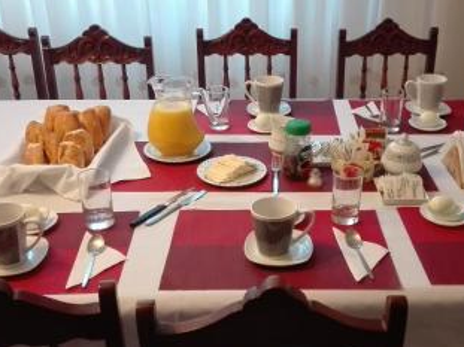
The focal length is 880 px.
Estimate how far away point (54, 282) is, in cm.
166.2
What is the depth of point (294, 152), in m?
2.01
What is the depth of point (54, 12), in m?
3.22
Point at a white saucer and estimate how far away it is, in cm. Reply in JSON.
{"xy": [14, 268], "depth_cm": 167.9}
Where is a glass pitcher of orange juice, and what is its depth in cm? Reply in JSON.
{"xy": [173, 116], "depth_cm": 206.1}
